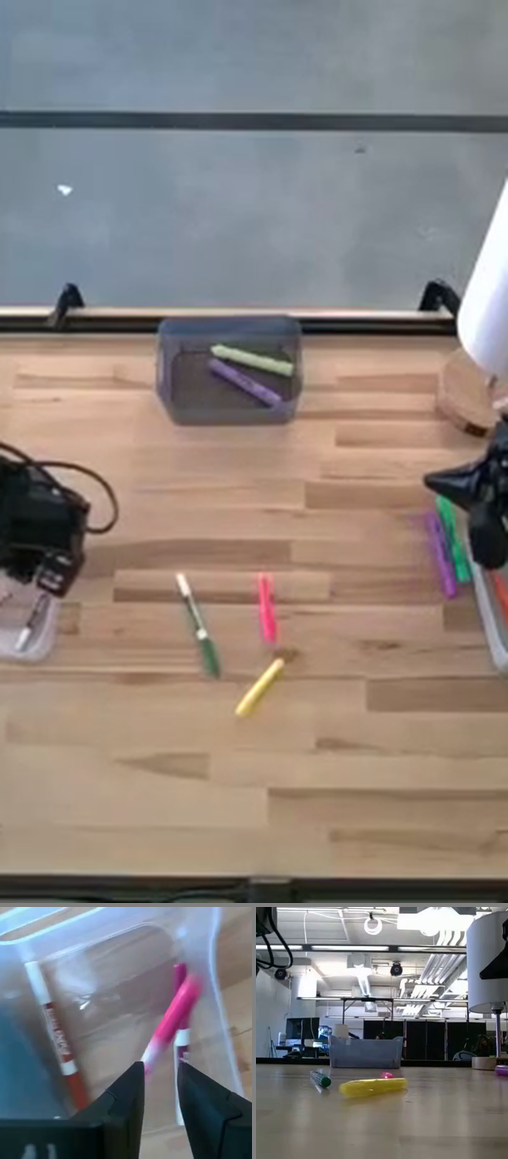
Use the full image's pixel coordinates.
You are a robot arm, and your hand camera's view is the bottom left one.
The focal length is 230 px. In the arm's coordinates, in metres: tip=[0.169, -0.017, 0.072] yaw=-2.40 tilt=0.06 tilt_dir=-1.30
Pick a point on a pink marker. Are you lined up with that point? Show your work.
Pink marker: pixel (171, 1022)
Where the gripper would land: (153, 1031)
Error right in the image ~ 0.010 m
Error up in the image ~ 0.014 m
Image right, in the arm's axes = (cos(yaw), sin(yaw)) = (cos(-2.40), sin(-2.40)) = (-0.737, -0.675)
Image up, in the arm's axes = (-sin(yaw), cos(yaw)) = (0.675, -0.737)
Move = error right * image right + error up * image up = 0.010 * (-0.737, -0.675) + 0.014 * (0.675, -0.737) = (0.002, -0.017) m
Goal = tip + move = (0.169, -0.017) + (0.002, -0.017) = (0.171, -0.034) m
Distance to move = sqrt(0.002**2 + (-0.017)**2) = 0.017 m
Lined up (within 0.02 m)? 0.017 < 0.02, so yes
